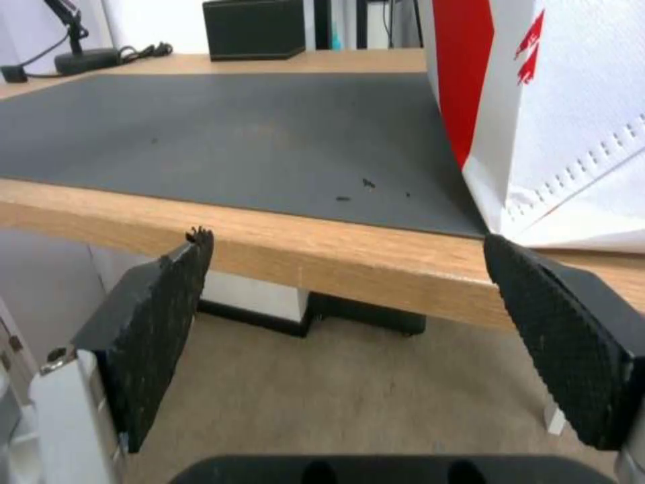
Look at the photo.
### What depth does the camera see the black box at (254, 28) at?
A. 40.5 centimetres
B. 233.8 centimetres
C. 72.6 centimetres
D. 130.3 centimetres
C

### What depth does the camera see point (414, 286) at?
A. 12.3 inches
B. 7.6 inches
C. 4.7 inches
B

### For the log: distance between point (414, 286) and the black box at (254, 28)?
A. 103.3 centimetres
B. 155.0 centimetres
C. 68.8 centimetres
C

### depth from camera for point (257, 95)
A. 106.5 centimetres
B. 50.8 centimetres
B

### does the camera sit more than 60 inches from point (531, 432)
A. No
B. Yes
A

